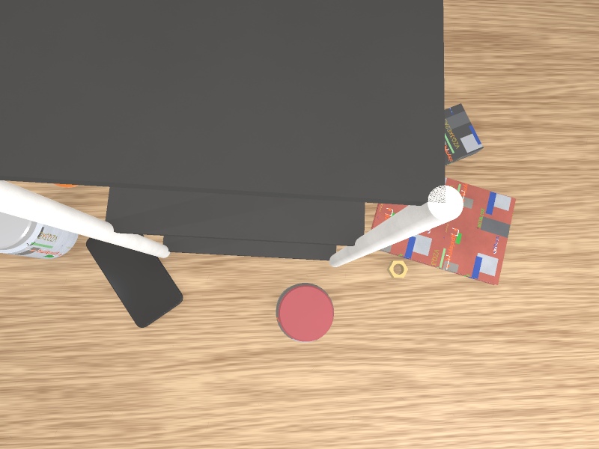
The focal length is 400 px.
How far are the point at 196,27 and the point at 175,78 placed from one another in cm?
3.2

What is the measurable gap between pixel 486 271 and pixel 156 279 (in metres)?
0.502

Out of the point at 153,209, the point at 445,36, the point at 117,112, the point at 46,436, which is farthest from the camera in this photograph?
the point at 445,36

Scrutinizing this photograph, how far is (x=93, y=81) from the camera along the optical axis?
0.213 m

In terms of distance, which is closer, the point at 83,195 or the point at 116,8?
the point at 116,8

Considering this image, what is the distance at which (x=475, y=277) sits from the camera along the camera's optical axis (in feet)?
2.028

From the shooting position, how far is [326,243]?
0.411 metres

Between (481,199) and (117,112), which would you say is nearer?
(117,112)

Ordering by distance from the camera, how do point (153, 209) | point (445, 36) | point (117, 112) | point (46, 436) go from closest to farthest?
point (117, 112) < point (153, 209) < point (46, 436) < point (445, 36)

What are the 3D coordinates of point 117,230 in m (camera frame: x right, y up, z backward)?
(-0.182, -0.006, -0.402)

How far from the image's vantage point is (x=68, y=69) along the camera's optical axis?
0.213 meters

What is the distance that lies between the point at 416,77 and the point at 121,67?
160 millimetres

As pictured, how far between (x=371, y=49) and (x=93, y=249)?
0.528 m

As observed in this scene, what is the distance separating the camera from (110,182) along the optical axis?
0.204 m

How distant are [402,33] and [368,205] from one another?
42.4 cm

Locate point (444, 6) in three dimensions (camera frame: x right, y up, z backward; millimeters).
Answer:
(255, 384, -706)

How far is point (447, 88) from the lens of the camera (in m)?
0.681

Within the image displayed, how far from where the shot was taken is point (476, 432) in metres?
0.592

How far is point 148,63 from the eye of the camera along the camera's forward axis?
0.216 meters

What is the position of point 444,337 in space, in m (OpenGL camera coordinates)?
(0.221, -0.172, -0.612)

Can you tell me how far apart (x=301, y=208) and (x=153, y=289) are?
30.3 centimetres

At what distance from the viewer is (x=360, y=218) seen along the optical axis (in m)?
0.417

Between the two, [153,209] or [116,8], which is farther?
[153,209]
